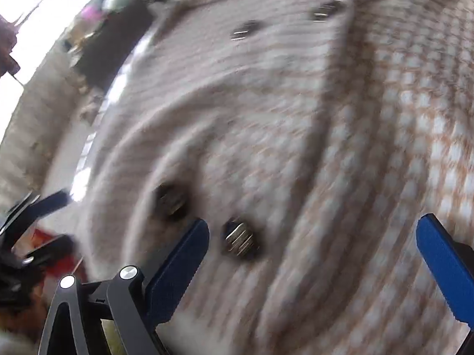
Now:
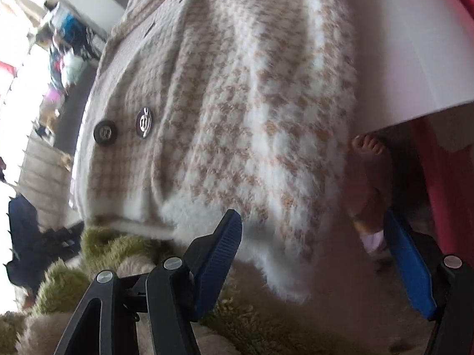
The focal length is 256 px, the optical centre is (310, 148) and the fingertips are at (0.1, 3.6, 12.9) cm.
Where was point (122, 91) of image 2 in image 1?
[206, 149]
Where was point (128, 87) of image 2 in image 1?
[217, 148]
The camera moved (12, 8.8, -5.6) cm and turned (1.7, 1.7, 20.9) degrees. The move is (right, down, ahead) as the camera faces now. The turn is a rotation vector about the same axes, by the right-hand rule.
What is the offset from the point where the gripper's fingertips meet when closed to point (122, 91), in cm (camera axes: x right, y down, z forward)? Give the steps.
Match in image 1: (206, 149)
Lens distortion: too large to triangulate
Depth ~ 20.8 cm
Right of the camera ~ -19.4 cm
Down from the camera ~ -5.9 cm
Offset = (right, down, depth) - fingertips = (-19.4, -5.9, 20.8) - (0.1, 3.6, 12.9) = (-19.5, -9.5, 7.9) cm
Is that point where the fingertips would close? no
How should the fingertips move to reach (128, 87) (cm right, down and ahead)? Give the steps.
Match in image 1: (217, 148)
Lens distortion: too large to triangulate
Depth ~ 21.0 cm
Right of the camera ~ -18.8 cm
Down from the camera ~ -6.3 cm
Offset = (right, down, depth) - fingertips = (-18.8, -6.3, 21.0) - (0.1, 3.6, 12.9) = (-18.9, -9.9, 8.1) cm
Is that point where the fingertips would close? no
